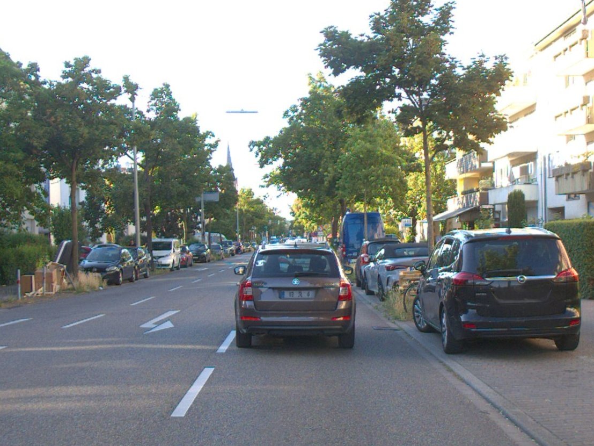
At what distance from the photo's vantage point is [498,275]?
11129mm

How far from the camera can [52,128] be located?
29.9 metres

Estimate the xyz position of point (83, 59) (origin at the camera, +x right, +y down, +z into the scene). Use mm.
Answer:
(-7405, -5393, 30320)

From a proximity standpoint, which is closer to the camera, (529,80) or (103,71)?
(103,71)

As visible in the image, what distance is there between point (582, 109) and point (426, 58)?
921 inches

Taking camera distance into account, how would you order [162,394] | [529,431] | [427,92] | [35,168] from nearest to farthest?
1. [529,431]
2. [162,394]
3. [427,92]
4. [35,168]

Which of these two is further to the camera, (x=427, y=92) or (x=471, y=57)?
(x=427, y=92)

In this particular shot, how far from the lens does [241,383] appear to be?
926cm

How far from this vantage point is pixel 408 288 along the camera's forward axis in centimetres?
1703

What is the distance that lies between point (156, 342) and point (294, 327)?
2693 mm

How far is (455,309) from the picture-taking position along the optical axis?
37.1ft

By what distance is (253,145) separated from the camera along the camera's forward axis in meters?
50.9

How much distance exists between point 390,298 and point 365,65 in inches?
191

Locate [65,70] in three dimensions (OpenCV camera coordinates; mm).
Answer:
(-8044, -5059, 30411)

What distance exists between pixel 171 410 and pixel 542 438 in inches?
127

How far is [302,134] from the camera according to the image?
50.6 m

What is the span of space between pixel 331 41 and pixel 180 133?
3253 centimetres

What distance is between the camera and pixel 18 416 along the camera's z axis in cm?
747

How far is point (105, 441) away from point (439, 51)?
14393 millimetres

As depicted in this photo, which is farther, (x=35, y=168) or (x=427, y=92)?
(x=35, y=168)

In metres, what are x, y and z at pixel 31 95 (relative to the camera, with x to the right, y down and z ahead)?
(-9.40, -4.30, 30.97)

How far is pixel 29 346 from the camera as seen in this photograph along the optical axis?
1311 centimetres

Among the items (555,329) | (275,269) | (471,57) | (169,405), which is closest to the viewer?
(169,405)
